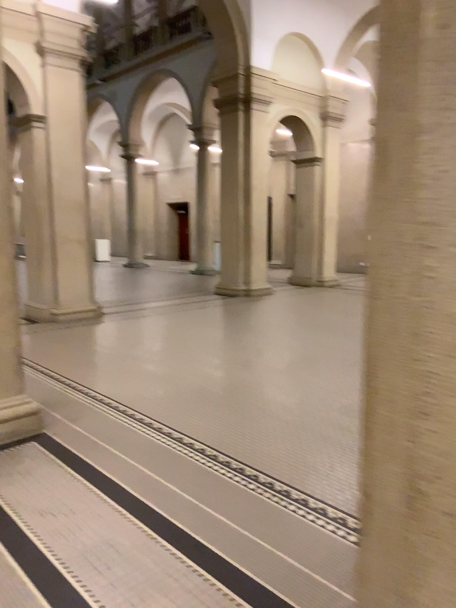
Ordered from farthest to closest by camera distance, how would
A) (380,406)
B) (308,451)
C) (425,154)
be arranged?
(308,451), (380,406), (425,154)

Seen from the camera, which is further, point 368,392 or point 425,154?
point 368,392

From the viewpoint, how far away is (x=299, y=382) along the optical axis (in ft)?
15.6

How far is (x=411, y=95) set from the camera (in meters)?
0.81

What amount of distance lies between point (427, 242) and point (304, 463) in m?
2.80

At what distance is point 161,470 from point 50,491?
25.8 inches

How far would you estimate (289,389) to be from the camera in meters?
4.59

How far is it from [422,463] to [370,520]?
369mm

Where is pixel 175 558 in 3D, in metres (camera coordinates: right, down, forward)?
(-0.24, 1.17, 2.30)

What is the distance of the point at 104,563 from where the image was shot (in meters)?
2.26

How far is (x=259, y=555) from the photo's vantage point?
231cm

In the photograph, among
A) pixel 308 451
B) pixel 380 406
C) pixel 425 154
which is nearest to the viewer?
pixel 425 154

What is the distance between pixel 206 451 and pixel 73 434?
1.03 meters

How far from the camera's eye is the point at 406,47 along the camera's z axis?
32.1 inches

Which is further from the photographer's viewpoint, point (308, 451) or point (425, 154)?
point (308, 451)

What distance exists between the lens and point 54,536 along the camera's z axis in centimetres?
245

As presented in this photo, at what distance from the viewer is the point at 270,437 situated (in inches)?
142

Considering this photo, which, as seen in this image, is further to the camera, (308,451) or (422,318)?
(308,451)

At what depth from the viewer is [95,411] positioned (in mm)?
4129

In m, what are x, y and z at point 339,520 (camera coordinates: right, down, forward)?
(0.56, 1.11, 2.57)

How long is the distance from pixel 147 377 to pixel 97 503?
7.17 ft

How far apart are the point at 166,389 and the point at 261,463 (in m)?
1.62

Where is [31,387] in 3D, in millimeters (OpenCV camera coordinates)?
(-1837, 787, 4680)
